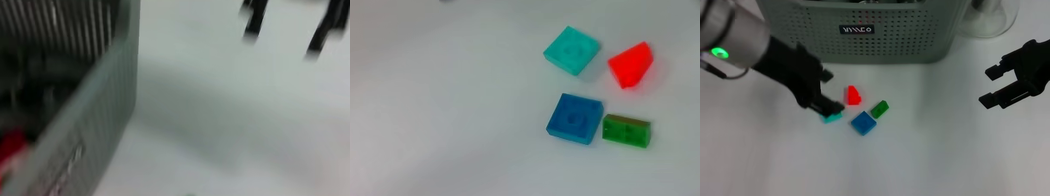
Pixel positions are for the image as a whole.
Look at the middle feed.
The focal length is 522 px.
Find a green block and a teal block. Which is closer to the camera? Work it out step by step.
Green block: at (625, 131), depth ≈ 35.4 cm
Teal block: at (572, 51), depth ≈ 40.4 cm
Depths: 35.4 < 40.4
Closer to the camera: green block
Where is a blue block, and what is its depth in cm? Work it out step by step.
Pixel: (574, 119)
Endpoints: (554, 110), (597, 125)
Apparent span = √((597 - 554)² + (125 - 110)²) = 46 px
Actual span ≈ 3.4 cm
Distance from the camera = focal length × actual span / apparent span = 522 × 3.4 / 46 = 38.6 cm
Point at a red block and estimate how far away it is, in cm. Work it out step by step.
Pixel: (633, 65)
Endpoints: (614, 76), (652, 56)
Apparent span = √((652 - 614)² + (76 - 56)²) = 43 px
Actual span ≈ 3.3 cm
Distance from the camera = focal length × actual span / apparent span = 522 × 3.3 / 43 = 40.1 cm
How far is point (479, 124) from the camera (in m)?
0.40
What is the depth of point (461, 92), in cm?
42.2
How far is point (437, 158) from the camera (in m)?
0.39
